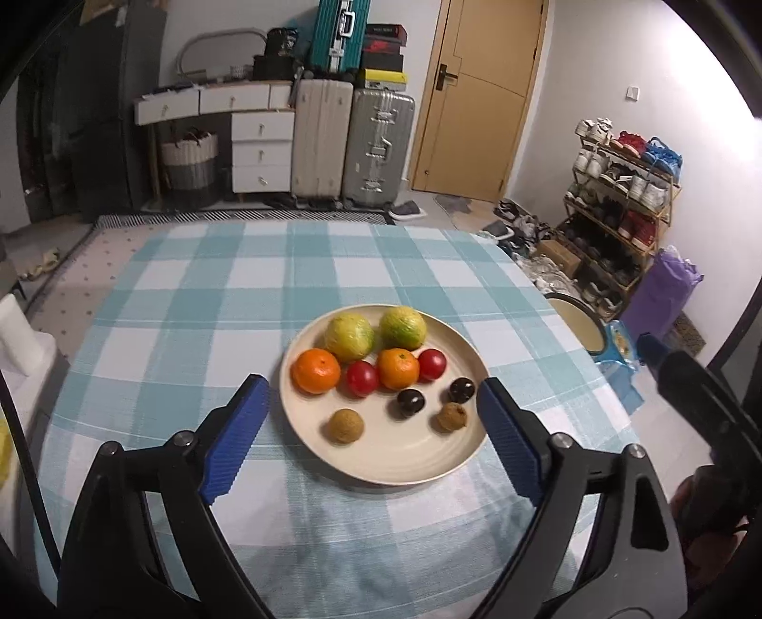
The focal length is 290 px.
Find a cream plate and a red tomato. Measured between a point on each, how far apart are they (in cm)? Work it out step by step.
Cream plate: at (395, 452), depth: about 21.6 cm
Red tomato: at (432, 362), depth: about 26.7 cm
Gap across the image: about 7.6 cm
Depth gap = 26.7 - 21.6 = 5.1 cm
Total distance = sqrt(gap across the image^2 + depth gap^2) = sqrt(7.6^2 + 5.1^2) = 9.2 cm
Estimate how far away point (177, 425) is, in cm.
19.2
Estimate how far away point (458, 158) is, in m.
2.255
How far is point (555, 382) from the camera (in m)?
0.301
